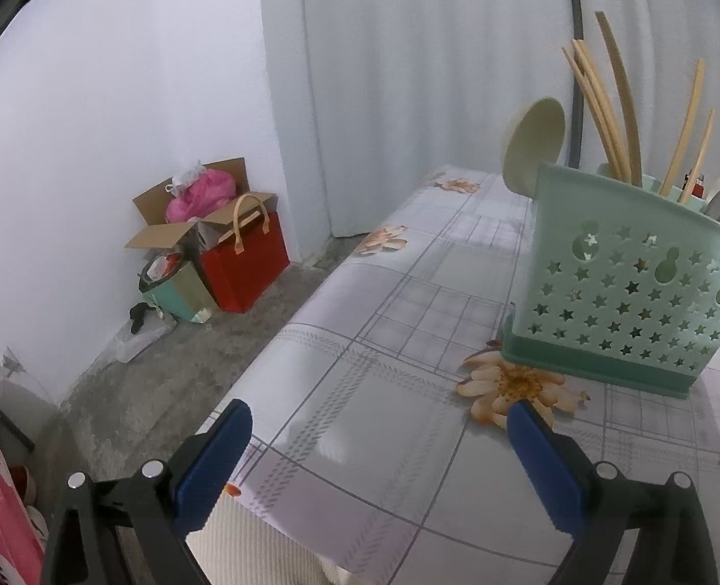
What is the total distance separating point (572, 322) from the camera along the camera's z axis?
18.1 centimetres

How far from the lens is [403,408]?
19.0 cm

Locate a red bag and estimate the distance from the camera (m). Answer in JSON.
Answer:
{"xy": [246, 264], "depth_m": 1.096}

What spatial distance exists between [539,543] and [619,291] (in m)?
0.160

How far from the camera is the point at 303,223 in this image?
4.171ft

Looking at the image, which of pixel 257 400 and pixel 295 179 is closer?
pixel 257 400

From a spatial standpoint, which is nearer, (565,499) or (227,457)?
(565,499)

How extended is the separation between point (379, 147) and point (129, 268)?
1.171 metres

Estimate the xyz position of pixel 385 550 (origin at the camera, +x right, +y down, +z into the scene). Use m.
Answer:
(0.011, 0.129, 0.118)

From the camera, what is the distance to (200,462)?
6.7 cm

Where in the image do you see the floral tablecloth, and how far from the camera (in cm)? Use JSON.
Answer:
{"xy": [377, 383], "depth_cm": 20.7}

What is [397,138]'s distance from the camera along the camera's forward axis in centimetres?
109.3

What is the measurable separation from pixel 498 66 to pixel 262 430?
1.166 meters

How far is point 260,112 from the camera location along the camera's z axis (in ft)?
3.203

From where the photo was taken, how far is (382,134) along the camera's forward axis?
3.631 ft

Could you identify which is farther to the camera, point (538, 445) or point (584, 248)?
point (584, 248)

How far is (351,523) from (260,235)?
43.80 inches

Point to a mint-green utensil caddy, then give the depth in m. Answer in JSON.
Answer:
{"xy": [632, 285], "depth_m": 0.145}

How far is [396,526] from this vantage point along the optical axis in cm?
12.9

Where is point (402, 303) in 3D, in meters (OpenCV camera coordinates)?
(0.037, 0.009, 0.274)
